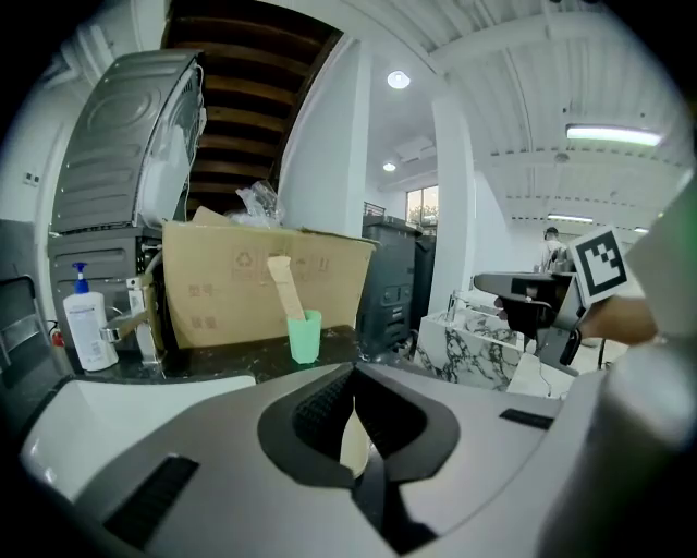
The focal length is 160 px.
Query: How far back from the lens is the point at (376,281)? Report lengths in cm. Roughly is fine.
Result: Roughly 99 cm.
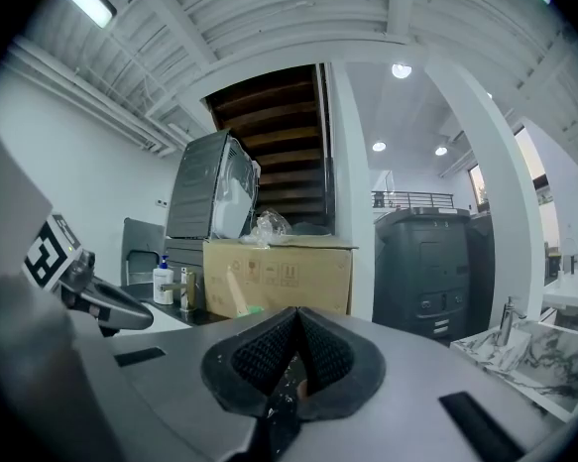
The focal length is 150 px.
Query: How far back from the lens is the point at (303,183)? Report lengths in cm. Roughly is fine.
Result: Roughly 215 cm.
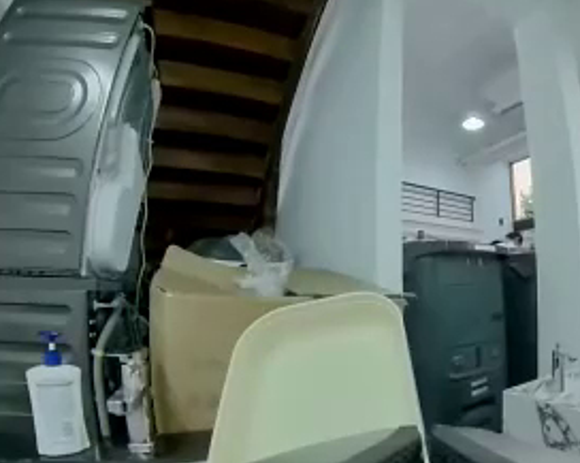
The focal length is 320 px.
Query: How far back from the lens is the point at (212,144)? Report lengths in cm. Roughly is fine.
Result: Roughly 234 cm.
